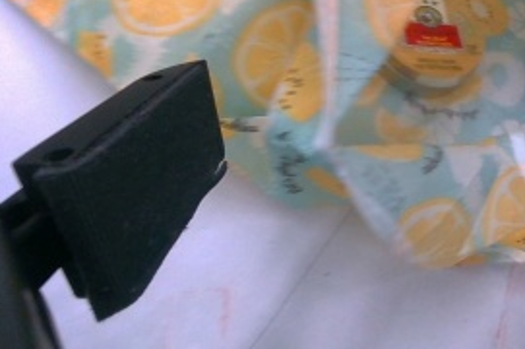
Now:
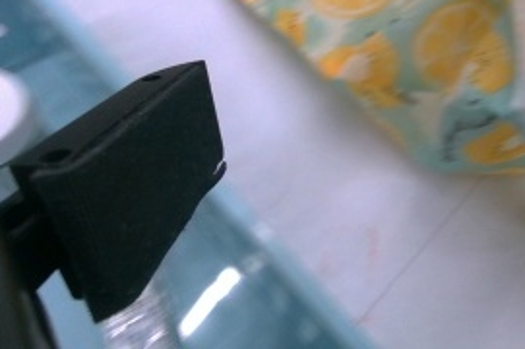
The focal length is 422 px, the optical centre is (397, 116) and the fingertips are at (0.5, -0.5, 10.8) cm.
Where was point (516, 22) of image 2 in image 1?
[320, 32]
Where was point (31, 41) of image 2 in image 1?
out of view
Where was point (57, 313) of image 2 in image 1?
out of view
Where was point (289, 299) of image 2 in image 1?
out of view
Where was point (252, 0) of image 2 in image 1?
[49, 23]
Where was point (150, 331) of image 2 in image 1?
out of view
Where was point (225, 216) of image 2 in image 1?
out of view
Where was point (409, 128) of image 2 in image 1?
[253, 160]
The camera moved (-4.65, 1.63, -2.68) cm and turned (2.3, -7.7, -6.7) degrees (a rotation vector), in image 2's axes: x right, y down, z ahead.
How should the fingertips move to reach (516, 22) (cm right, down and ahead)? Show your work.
In image 1: (320, 32)
Lens distortion: small
Without the rotation = (320, 32) rotated by (-2.3, 7.7, 6.7) degrees = (387, 46)
Shift in x = 387 - 516 = -129 px
Pixels from centre = 387 - 397 = -10 px
Depth = (focal length * move right - pixels from centre * move ahead) / shift = (422 * (-4.65) - (-10) * (-2.68)) / (-129) = (-1962.3 - 26.8) / (-129) = -1989.1 / (-129) = 15.4 cm
Right of the camera = (x - centre x) * depth / focal length = (516 - 397) * 15.4 / 422 = 4.3 cm
Down from the camera = (y - centre y) * depth / focal length = (22 - 116) * 15.4 / 422 = -3.4 cm
Offset = (right, down, depth) - fingertips = (4.3, -3.4, 15.4) - (0.5, -0.5, 10.8) = (3.8, -2.9, 4.6) cm
Between the fingers? no
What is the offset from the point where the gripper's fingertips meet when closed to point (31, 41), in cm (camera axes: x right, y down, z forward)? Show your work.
In image 1: out of view, so can't triangulate
Depth by eye ≈ 21.8 cm
Right of the camera ≈ -19.1 cm
Down from the camera ≈ -3.9 cm
Offset = (right, down, depth) - fingertips = (-19.1, -3.9, 21.8) - (0.5, -0.5, 10.8) = (-19.6, -3.4, 11.0) cm
Between the fingers? no
